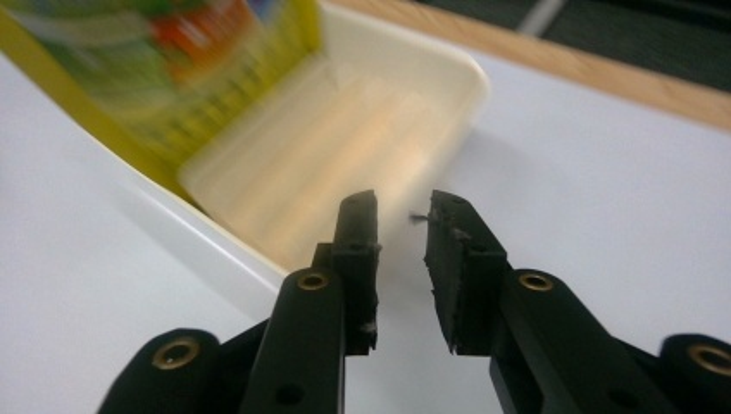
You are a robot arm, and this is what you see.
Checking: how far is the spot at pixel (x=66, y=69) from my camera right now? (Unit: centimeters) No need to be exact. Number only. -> 18
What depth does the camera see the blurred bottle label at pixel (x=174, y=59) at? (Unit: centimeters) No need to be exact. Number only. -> 21
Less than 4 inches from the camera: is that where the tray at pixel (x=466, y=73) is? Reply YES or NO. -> NO.
